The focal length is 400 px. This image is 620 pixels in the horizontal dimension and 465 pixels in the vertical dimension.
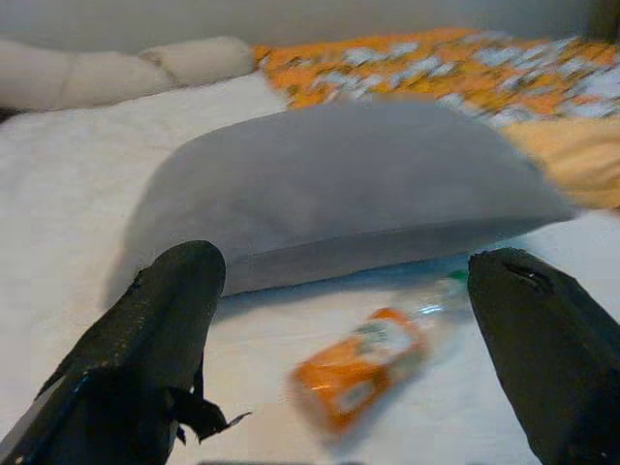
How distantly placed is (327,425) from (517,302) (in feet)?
0.688

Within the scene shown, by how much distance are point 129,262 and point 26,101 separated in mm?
852

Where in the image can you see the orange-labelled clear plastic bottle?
(373, 363)

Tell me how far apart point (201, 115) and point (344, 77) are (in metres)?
0.352

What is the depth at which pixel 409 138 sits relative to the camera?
368 mm

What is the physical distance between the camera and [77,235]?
50.8 cm

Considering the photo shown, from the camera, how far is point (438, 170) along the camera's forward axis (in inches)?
13.58

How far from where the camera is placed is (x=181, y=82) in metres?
1.023

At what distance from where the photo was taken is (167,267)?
0.271 ft

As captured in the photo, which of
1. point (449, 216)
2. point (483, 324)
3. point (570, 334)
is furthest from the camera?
point (449, 216)

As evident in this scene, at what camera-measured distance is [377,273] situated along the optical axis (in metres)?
0.389

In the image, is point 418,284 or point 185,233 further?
point 418,284

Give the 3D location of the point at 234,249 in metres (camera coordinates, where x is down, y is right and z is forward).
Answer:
(0.010, -0.064, 0.322)

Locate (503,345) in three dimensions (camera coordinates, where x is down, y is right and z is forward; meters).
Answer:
(0.024, 0.041, 0.086)

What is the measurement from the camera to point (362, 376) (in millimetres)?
261

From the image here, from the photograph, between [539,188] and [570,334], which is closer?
[570,334]

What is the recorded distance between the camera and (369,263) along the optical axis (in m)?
0.365

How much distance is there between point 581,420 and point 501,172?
1.043 feet
